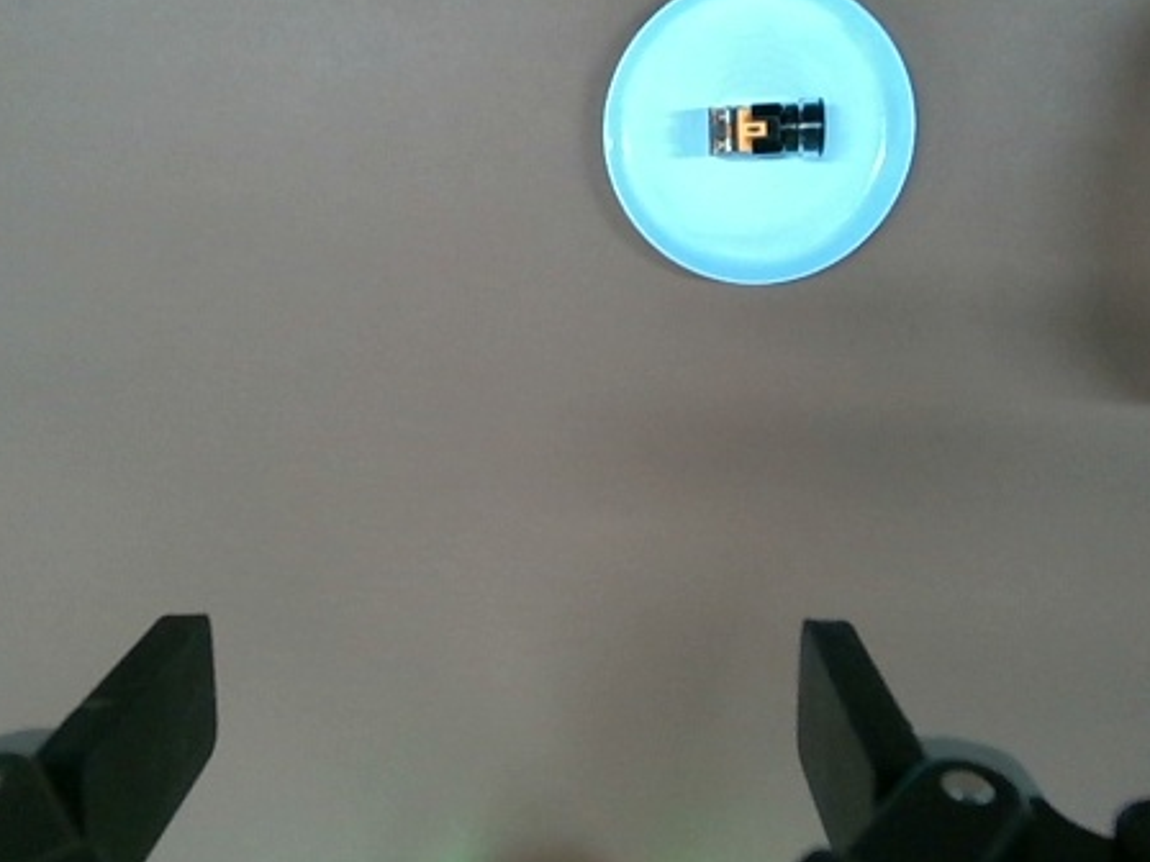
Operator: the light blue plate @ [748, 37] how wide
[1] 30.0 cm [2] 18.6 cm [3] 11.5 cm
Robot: 2
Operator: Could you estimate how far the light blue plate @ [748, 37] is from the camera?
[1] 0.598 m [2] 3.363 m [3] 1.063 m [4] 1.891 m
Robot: 1
